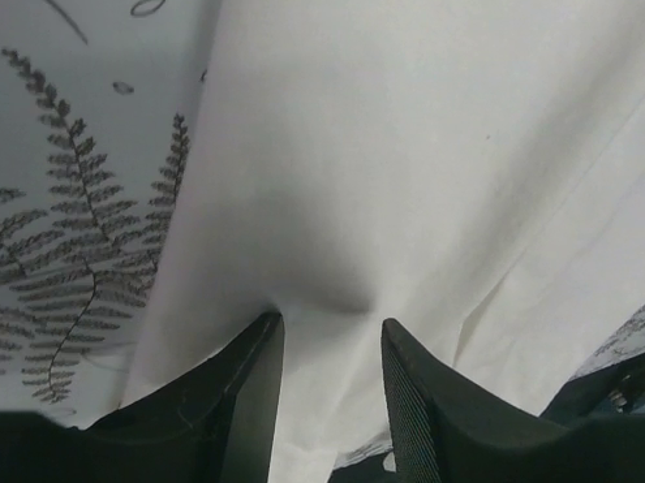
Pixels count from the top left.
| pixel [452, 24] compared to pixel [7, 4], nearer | pixel [7, 4] |
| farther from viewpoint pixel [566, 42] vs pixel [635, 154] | pixel [635, 154] |
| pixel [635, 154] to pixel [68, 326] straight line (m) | 0.17 |
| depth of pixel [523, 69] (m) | 0.12 |
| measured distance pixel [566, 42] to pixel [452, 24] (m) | 0.03 |
